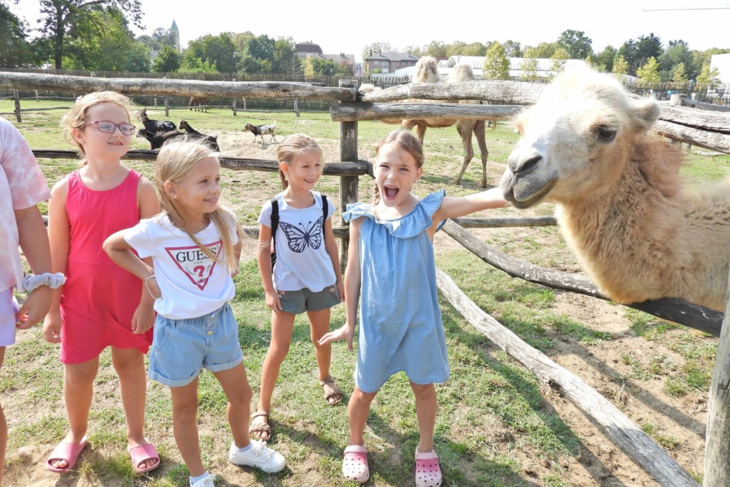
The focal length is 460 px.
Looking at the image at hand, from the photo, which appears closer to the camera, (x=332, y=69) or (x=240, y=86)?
(x=240, y=86)

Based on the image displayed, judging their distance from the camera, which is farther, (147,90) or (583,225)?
(147,90)

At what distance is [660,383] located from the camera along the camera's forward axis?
3643mm

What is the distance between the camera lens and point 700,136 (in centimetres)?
214

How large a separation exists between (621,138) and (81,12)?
179 feet

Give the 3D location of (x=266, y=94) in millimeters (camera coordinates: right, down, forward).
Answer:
(-991, -1500, 4641)

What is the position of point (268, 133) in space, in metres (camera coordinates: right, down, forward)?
(-3.02, -3.44, 14.44)

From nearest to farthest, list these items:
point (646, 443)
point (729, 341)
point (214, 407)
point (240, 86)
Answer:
point (729, 341)
point (646, 443)
point (214, 407)
point (240, 86)

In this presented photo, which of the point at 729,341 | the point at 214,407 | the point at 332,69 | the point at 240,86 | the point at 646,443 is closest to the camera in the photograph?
the point at 729,341

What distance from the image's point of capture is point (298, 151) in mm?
2756

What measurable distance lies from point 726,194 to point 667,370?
2146mm

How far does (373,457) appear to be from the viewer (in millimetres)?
2773

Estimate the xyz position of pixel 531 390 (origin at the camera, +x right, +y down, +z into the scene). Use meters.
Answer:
(1.25, 1.10, 3.46)

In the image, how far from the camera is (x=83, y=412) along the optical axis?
2635mm

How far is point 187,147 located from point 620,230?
82.3 inches

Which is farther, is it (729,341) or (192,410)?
(192,410)

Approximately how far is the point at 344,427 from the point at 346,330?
98 cm

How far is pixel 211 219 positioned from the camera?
7.50 feet

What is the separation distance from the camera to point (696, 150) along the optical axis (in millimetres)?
16281

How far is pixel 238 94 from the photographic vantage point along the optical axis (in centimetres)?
466

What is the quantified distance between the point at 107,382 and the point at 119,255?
177 centimetres

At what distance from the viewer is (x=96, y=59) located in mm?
44938

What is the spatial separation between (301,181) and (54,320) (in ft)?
4.91
